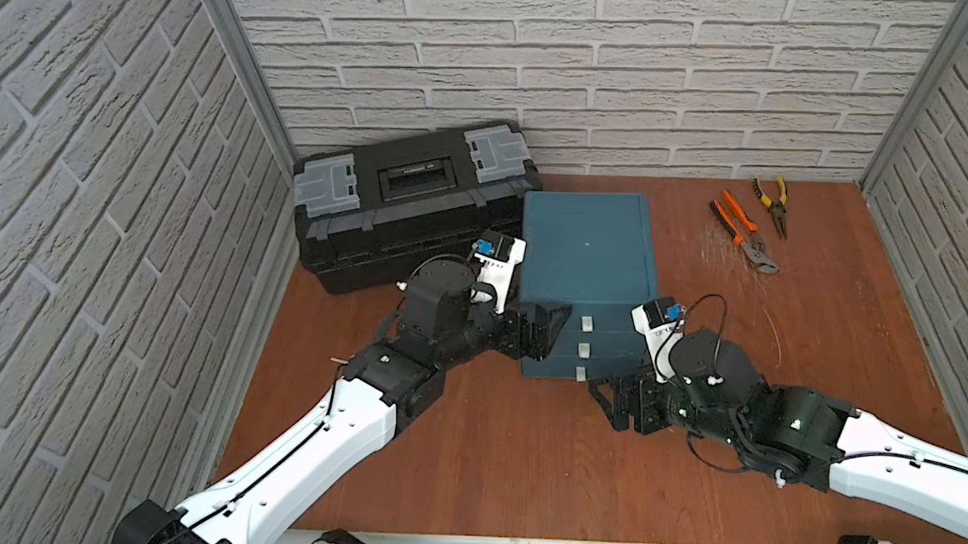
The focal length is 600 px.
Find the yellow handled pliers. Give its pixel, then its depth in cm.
(776, 206), 118.6 cm
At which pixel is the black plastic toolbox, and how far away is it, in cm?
(380, 216), 94.2 cm
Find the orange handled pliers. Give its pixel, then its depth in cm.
(746, 233), 114.9 cm
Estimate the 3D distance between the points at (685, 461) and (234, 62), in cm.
98.0
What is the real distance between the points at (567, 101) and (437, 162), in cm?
27.9
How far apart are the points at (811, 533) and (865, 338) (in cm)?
35.0
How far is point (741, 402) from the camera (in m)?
0.56
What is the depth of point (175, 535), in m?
0.43
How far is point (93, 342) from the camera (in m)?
0.71
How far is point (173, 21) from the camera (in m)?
0.86
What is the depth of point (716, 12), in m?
0.99
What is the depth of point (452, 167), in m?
1.01
